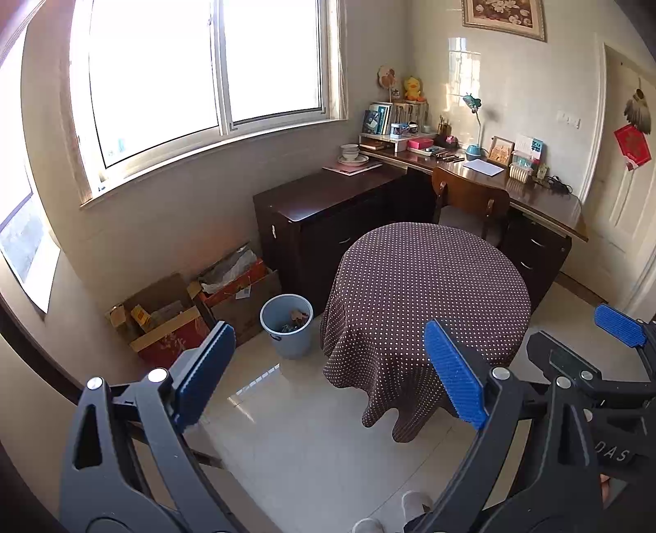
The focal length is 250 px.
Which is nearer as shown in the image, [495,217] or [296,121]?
[495,217]

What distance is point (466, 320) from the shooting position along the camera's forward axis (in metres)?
0.528

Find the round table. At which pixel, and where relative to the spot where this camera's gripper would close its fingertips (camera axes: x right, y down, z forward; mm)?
[427,295], offset (248, 70, 471)

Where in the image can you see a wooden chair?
(472, 205)

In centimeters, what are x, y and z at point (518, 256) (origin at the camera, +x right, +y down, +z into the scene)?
(108.9, 1.1, 115.5)

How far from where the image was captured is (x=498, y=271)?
0.659 m

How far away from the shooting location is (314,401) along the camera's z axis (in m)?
1.024

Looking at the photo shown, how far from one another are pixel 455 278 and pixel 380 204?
33.75 inches

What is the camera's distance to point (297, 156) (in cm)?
139.9

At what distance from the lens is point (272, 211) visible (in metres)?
1.156

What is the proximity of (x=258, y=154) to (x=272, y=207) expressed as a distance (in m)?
0.334

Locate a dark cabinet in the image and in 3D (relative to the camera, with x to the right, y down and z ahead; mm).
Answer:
(328, 222), at (-3, -151, 1170)

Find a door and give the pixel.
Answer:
[627, 205]

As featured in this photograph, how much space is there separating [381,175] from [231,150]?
0.866 metres

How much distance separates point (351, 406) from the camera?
99.7 centimetres

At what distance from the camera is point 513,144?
4.483 feet

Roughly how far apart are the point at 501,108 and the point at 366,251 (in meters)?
1.695

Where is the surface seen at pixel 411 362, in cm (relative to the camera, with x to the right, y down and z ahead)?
(16.9, 22.4, 47.0)

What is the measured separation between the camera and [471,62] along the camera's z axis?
128.6cm

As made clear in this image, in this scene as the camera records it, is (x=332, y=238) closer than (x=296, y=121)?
Yes

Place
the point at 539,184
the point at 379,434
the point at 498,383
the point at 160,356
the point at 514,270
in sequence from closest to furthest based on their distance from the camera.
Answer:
the point at 498,383, the point at 514,270, the point at 379,434, the point at 160,356, the point at 539,184

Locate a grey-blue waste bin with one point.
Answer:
(287, 326)

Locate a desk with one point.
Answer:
(541, 201)
